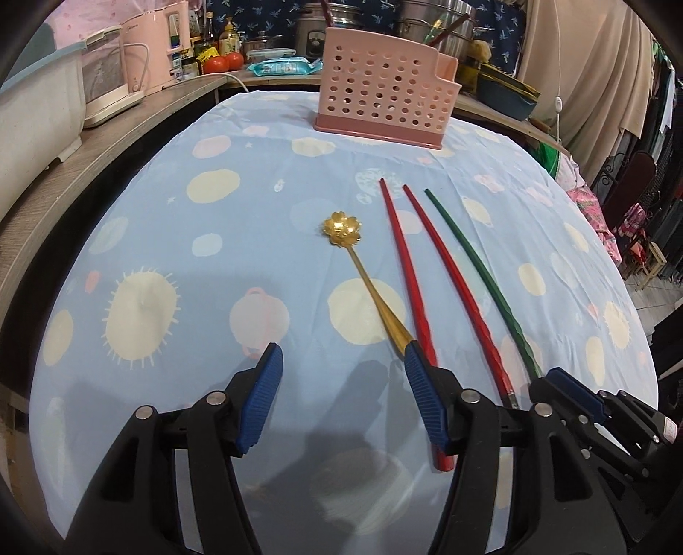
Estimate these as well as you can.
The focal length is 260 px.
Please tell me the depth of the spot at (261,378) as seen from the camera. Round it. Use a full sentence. The camera sees the spot at (261,378) at a depth of 9 cm.
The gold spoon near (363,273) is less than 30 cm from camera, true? Yes
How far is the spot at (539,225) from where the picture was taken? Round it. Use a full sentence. Seen from the camera, the spot at (539,225) lies at a depth of 24 cm.
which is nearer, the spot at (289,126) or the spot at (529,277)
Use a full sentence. For the spot at (289,126) versus the spot at (529,277), closer to the camera is the spot at (529,277).
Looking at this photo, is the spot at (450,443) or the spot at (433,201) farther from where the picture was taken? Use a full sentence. For the spot at (450,443) versus the spot at (433,201), the deeper object is the spot at (433,201).
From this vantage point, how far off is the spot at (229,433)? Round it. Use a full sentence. The photo places the spot at (229,433) at a depth of 6 cm.
